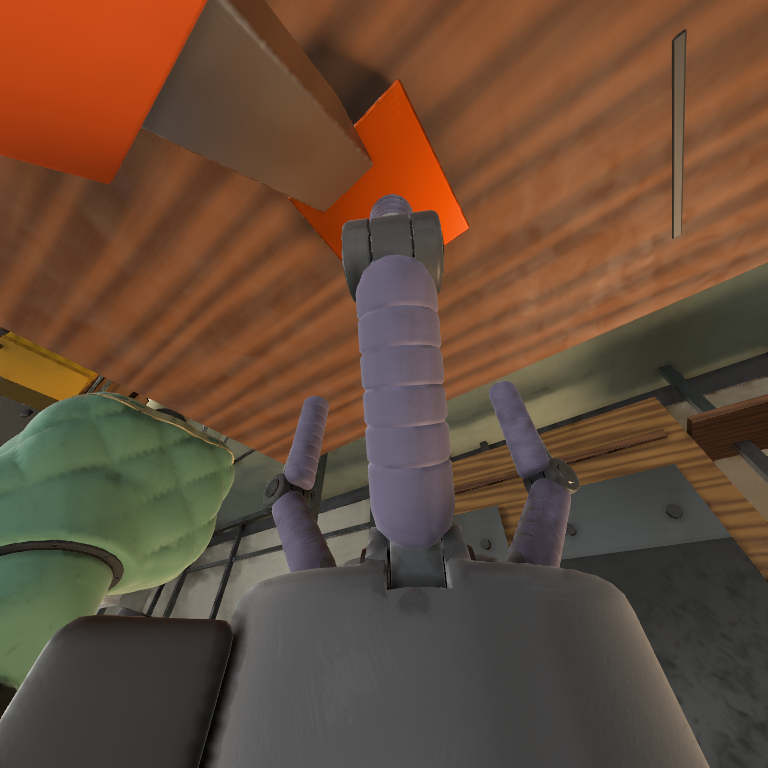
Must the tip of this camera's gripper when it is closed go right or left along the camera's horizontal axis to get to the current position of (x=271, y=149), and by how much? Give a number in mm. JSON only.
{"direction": "left", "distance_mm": 47}

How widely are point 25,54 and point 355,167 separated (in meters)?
0.105

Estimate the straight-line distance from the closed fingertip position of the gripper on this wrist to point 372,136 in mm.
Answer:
134

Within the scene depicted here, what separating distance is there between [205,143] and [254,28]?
0.030 m

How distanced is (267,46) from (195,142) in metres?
0.030

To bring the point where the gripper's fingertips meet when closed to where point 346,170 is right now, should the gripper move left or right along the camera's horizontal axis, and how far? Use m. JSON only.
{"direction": "left", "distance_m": 0.026}

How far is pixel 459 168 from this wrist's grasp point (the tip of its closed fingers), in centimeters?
19.2

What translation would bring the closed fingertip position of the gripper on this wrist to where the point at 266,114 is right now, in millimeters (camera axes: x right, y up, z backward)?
(-44, 66, 49)

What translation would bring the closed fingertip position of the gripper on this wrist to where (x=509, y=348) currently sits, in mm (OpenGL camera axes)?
(152, 32, -226)

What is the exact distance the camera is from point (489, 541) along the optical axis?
137.3 cm

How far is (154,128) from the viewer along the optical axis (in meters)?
0.070

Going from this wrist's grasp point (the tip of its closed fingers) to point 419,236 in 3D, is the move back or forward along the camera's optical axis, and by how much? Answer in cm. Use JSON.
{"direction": "back", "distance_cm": 8.9}

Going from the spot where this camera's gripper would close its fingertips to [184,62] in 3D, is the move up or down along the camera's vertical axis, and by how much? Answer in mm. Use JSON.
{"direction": "up", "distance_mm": 57}

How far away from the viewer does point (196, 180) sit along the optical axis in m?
0.230

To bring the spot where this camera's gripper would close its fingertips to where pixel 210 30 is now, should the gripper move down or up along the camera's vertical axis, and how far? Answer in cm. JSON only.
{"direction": "up", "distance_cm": 6.1}

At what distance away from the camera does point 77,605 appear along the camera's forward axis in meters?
0.354

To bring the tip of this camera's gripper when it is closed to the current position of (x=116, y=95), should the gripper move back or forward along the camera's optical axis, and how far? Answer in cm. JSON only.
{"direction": "back", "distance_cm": 7.7}

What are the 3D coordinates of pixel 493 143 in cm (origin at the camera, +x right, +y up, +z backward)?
(8.4, 18.4, -21.4)

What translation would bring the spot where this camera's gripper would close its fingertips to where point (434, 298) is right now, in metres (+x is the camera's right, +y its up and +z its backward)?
(-0.001, 0.000, 0.087)

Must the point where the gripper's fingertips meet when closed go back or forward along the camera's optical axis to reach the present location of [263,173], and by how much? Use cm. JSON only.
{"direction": "back", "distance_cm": 3.0}
